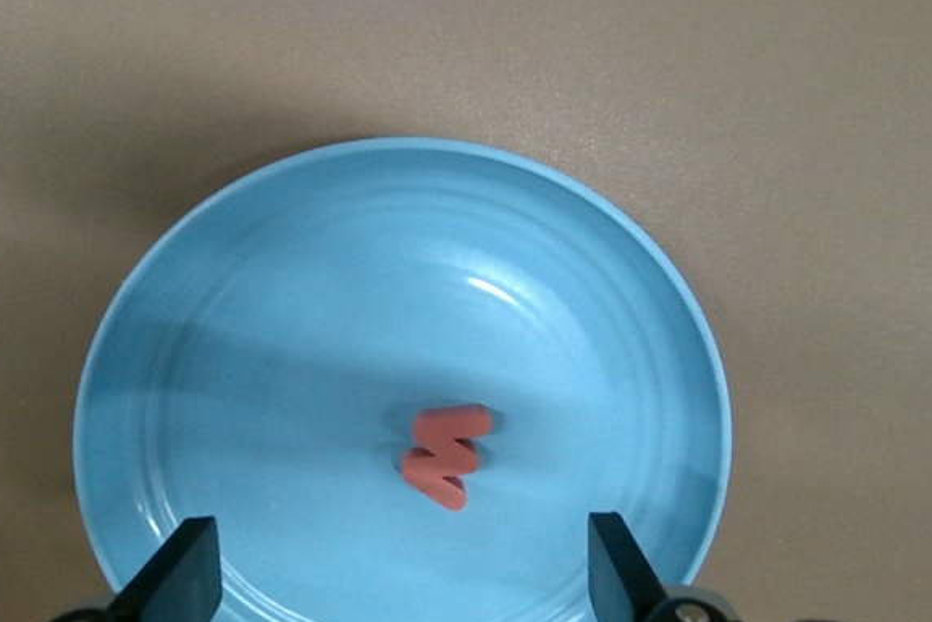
the blue plate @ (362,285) forward separation from the gripper tips along the tool axis ... 38 millimeters
TCP correction for the blue plate ... 15 millimeters left, 59 millimeters up
